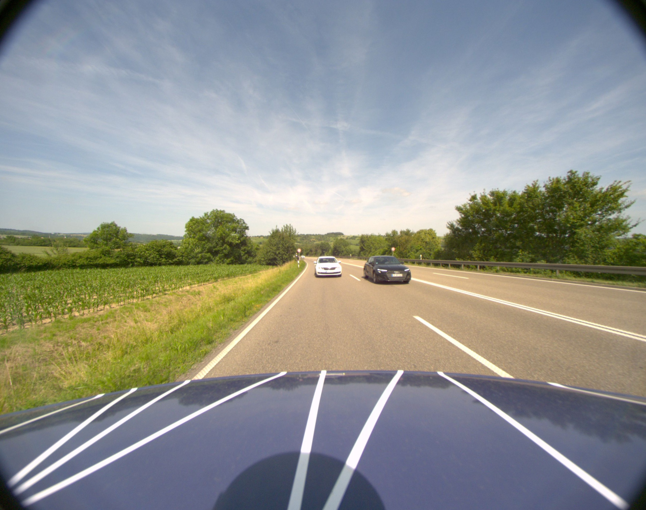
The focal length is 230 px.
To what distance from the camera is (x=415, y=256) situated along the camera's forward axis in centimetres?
3586

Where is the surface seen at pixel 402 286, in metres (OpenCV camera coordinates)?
(3.87, 1.43, 11.17)

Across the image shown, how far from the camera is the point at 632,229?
13605 millimetres

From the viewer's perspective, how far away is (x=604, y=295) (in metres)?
8.29

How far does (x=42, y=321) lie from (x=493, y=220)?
29694mm

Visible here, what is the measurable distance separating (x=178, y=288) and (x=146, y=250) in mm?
23214

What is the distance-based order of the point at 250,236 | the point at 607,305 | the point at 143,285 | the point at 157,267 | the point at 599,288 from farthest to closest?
the point at 250,236 > the point at 157,267 > the point at 143,285 > the point at 599,288 > the point at 607,305

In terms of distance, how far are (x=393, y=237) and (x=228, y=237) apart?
3232 cm

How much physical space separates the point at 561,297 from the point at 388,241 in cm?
3877

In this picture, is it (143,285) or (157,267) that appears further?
(157,267)

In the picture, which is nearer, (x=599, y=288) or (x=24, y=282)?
(x=599, y=288)

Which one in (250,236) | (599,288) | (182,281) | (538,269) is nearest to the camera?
(599,288)

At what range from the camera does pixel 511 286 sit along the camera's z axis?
1070 centimetres

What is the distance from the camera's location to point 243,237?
50385 millimetres

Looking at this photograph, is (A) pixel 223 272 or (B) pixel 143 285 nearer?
(B) pixel 143 285

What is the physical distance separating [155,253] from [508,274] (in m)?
42.1

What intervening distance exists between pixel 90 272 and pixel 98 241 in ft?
30.5

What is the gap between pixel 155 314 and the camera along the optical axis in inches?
415

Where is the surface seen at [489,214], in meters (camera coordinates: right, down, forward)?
(16.06, -4.21, 22.10)

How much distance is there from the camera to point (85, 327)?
7939 millimetres

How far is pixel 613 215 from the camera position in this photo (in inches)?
570

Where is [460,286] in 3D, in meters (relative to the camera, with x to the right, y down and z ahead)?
(6.42, 1.39, 10.68)

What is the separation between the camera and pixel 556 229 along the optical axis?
15.7 metres
